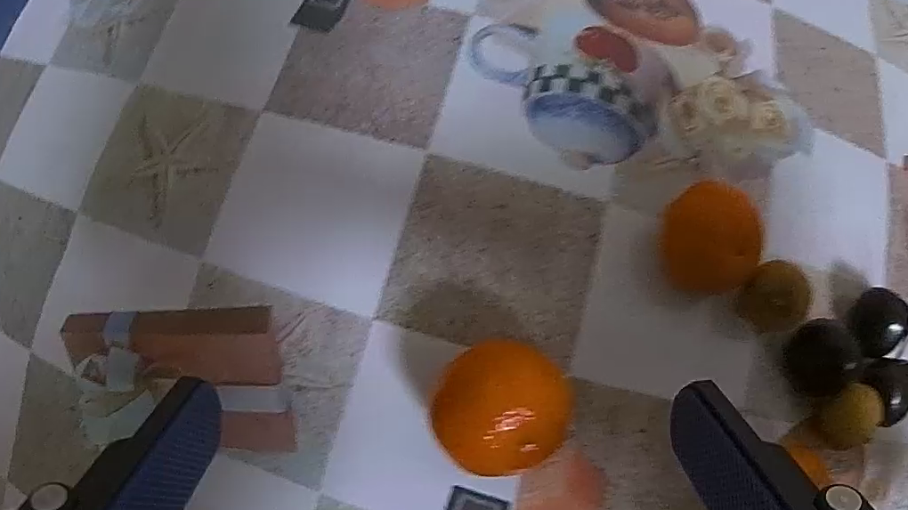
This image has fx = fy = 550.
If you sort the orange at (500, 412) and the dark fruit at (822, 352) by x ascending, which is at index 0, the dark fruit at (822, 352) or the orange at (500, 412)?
the orange
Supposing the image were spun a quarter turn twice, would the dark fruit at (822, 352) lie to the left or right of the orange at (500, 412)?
left
